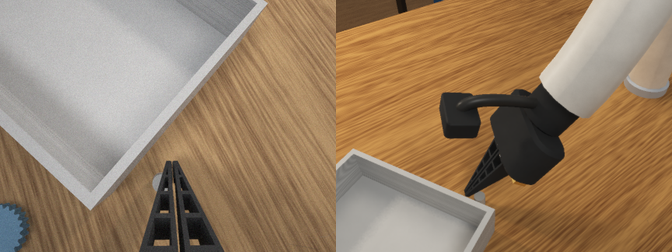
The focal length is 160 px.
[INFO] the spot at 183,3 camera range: 21.0 centimetres
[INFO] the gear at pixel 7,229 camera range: 14.4 centimetres
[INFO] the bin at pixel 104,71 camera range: 18.6 centimetres
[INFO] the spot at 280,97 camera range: 19.9 centimetres
